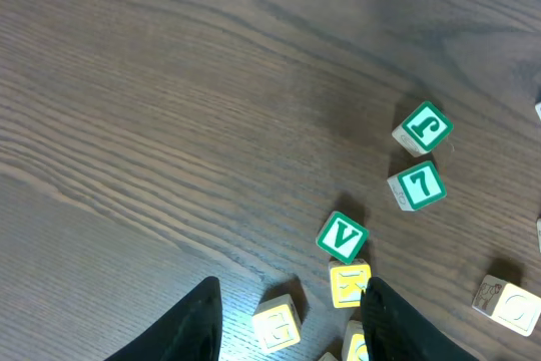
Input: What's the camera's distance to the yellow-edged block at 350,276 (cm)? Use a full sentence.
Output: The yellow-edged block at 350,276 is at a depth of 24.5 centimeters.
Input: Left or right: where is the yellow-edged block at 350,276 relative to the jaws? Use a full sentence.
Output: Horizontally, the yellow-edged block at 350,276 is offset from the gripper to the right.
